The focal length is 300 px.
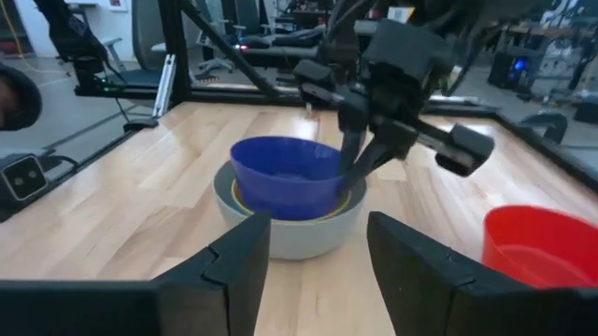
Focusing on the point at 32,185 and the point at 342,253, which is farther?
the point at 32,185

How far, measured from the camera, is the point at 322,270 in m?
0.283

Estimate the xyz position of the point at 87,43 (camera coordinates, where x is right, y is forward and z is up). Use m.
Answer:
(-0.468, 0.675, 0.284)

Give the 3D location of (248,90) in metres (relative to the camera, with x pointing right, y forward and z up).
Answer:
(-0.116, 0.739, 0.194)

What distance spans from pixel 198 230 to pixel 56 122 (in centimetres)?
295.6

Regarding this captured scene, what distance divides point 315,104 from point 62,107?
3.399m

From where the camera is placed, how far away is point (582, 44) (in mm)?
3281

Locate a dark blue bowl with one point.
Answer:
(284, 173)

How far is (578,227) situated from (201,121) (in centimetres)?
57.8

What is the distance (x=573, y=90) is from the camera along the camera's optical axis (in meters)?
3.392

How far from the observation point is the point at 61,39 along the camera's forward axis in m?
0.658

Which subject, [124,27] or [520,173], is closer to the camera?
[520,173]

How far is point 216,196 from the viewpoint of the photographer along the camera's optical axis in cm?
29.2

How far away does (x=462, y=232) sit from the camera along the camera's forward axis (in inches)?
13.12

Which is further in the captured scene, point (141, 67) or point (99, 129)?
point (99, 129)

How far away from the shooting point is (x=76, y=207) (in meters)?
0.353

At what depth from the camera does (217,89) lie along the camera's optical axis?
74.6 cm

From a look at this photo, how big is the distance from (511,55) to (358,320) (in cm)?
450.2
